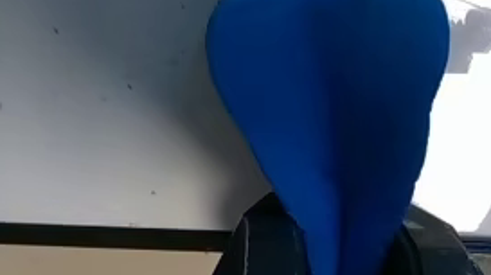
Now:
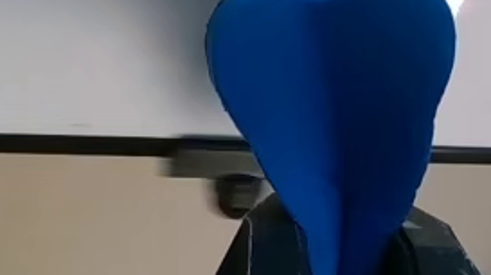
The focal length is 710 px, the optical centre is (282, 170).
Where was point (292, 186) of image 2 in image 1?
moved
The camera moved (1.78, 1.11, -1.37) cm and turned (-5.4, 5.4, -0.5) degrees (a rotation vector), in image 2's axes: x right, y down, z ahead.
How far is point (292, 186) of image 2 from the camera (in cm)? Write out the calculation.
Same point in image 1: it moved, so can't triangulate
Estimated depth ~ 10.6 cm
